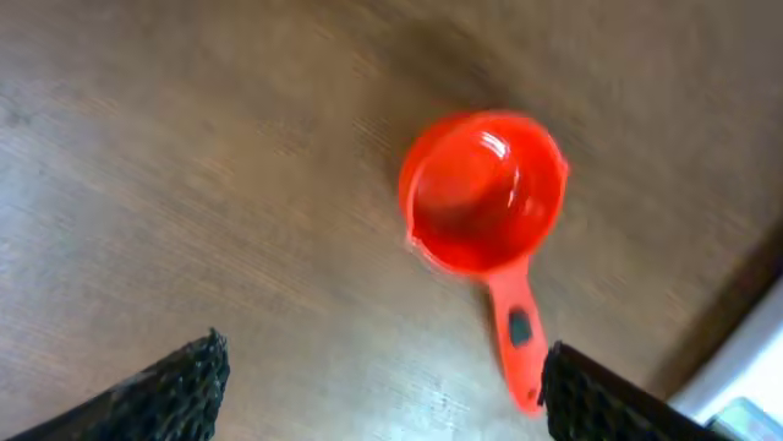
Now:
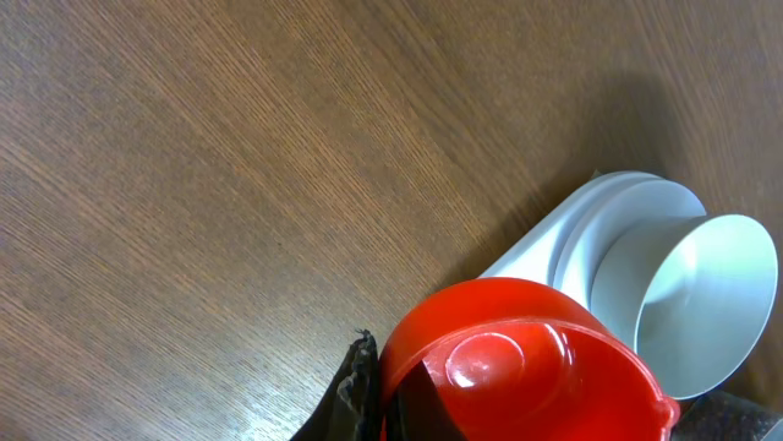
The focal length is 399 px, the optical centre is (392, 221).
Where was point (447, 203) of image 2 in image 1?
[638, 296]
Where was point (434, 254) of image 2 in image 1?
[633, 358]
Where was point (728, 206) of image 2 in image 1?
out of view
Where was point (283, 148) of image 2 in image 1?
[424, 301]
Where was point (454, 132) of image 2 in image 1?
[633, 206]
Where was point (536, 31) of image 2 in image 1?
[729, 26]
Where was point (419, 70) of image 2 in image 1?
[572, 145]
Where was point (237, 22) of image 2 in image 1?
[336, 174]
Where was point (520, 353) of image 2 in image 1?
moved
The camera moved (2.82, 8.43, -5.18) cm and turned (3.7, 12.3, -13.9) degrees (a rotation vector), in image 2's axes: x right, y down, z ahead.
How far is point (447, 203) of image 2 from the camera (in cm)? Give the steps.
Match in image 1: (638, 296)
Lens distortion: small
With the camera's turn undone = (638, 296) rotated by (-3.7, -12.3, 13.9) degrees = (511, 358)
Shift in y = 358 - 203 = 155 px
Pixels from centre = 358 - 221 = 137 px
Depth = (focal length * move down - pixels from centre * move ahead) / shift = (399 * 8.43 - 137 * (-5.18)) / 155 = (3363.57 - (-709.66)) / 155 = 4073.23 / 155 = 26.3 cm
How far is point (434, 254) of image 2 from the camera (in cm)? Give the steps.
Match in image 1: (633, 358)
Lens distortion: small
With the camera's turn undone = (633, 358) rotated by (-3.7, -12.3, 13.9) degrees = (495, 415)
Shift in y = 415 - 254 = 161 px
Pixels from centre = 415 - 221 = 194 px
Depth = (focal length * move down - pixels from centre * move ahead) / shift = (399 * 8.43 - 194 * (-5.18)) / 161 = (3363.57 - (-1004.92)) / 161 = 4368.49 / 161 = 27.1 cm
